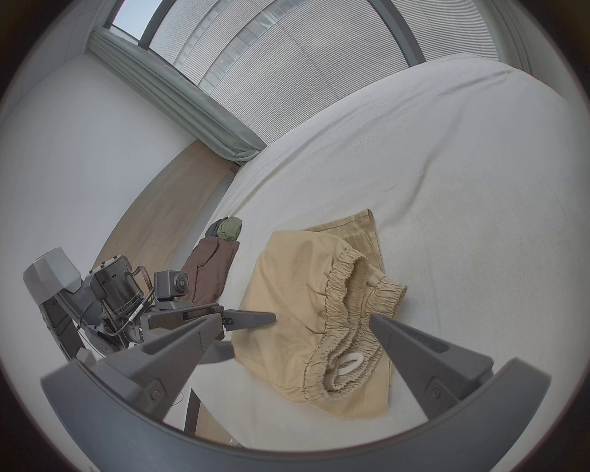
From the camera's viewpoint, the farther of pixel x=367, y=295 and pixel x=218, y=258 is pixel x=218, y=258.
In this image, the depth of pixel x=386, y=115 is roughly 35.7 centimeters.
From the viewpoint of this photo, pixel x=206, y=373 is 26.6 centimeters away.
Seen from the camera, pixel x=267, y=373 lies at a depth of 14.0 centimeters.
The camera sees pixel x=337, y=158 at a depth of 38.8 centimeters.
